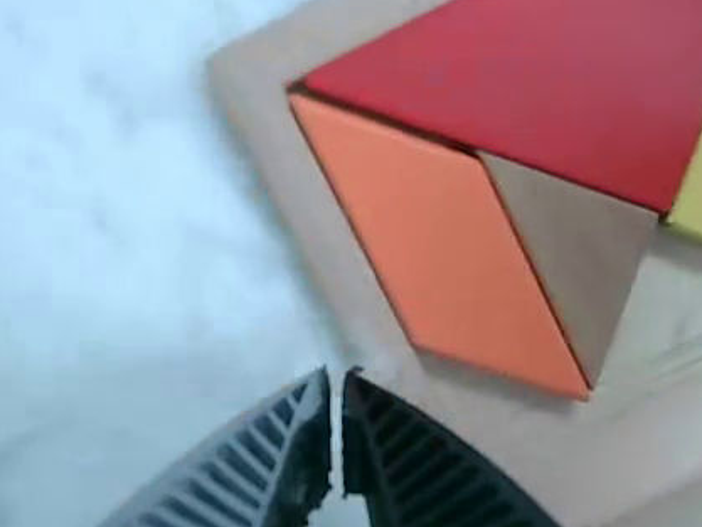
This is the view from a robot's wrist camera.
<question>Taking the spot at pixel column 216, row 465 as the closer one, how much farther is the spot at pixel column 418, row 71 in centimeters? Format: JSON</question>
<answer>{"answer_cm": 3}</answer>
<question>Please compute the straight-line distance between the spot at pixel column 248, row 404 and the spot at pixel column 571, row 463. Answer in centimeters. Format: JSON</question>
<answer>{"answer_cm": 6}</answer>
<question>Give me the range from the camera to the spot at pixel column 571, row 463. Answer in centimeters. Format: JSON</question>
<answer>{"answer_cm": 15}</answer>
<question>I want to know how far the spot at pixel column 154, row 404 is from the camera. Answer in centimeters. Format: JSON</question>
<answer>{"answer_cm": 15}</answer>
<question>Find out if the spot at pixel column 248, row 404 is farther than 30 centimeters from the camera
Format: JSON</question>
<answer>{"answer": false}</answer>
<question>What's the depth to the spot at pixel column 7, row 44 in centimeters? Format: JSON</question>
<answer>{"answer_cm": 14}</answer>
